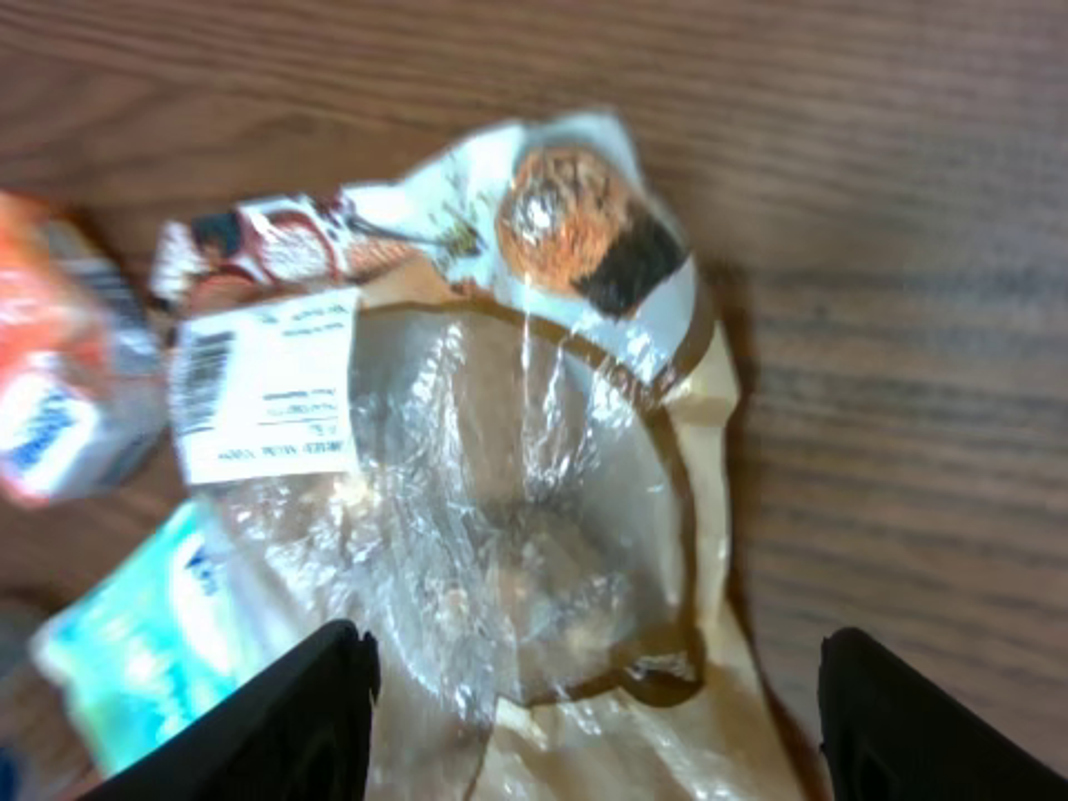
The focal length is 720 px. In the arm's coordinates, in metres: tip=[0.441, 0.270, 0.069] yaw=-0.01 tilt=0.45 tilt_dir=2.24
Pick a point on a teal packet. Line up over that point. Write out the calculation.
Teal packet: at (136, 648)
Going straight down, the gripper lands at: (688, 553)
Gap right in the picture ≈ -0.142 m
Gap up in the picture ≈ -0.036 m
Picture right, in the arm's axes = (cos(yaw), sin(yaw)) = (cos(-0.01), sin(-0.01)) = (1.000, -0.010)
Picture up, in the arm's axes = (-sin(yaw), cos(yaw)) = (0.010, 1.000)
Move = gap right × picture right + gap up × picture up = -0.142 × (1.000, -0.010) + (-0.036) × (0.010, 1.000) = (-0.142, -0.035) m
Goal = tip + move = (0.441, 0.270) + (-0.142, -0.035) = (0.299, 0.235) m
Distance to move = √((-0.142)² + (-0.035)²) = 0.146 m
Lined up before the move (within 0.02 m)? 0.146 ≥ 0.02, so no
